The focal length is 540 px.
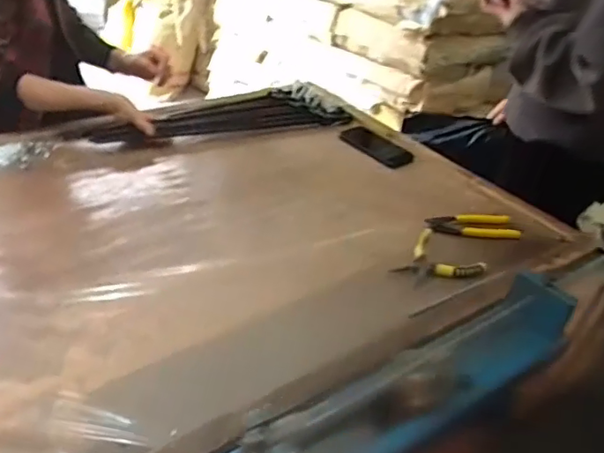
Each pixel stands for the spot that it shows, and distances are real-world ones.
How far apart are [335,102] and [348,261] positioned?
55.0 centimetres

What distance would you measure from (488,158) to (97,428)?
1084 mm

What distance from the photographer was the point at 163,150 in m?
1.064

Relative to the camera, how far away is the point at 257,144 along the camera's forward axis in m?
1.181

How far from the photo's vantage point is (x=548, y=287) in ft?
2.007

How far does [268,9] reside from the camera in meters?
2.317

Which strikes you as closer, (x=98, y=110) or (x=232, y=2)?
(x=98, y=110)

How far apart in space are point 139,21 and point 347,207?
6.722 ft

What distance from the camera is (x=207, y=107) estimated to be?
4.075 feet

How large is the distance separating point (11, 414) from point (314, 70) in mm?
1845

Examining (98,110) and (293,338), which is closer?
(293,338)

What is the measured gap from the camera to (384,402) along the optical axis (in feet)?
1.758

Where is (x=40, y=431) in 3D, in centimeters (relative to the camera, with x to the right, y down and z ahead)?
(-28.2, 22.1, 56.6)

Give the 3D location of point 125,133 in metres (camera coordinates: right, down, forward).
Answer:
(-0.355, -0.187, 1.070)

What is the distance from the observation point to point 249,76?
8.002 ft

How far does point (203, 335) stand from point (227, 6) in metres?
2.083

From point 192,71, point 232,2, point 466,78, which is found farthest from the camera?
point 192,71

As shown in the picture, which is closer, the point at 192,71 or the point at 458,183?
the point at 458,183

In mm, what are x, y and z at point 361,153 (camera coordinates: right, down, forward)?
(131, -160, 1200)

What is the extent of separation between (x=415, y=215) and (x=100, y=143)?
2.068 ft

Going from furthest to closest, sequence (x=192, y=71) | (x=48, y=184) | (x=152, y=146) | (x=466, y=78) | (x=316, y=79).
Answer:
(x=192, y=71)
(x=316, y=79)
(x=466, y=78)
(x=152, y=146)
(x=48, y=184)

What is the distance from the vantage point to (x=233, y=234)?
86.4 centimetres

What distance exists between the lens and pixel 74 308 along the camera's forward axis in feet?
2.319
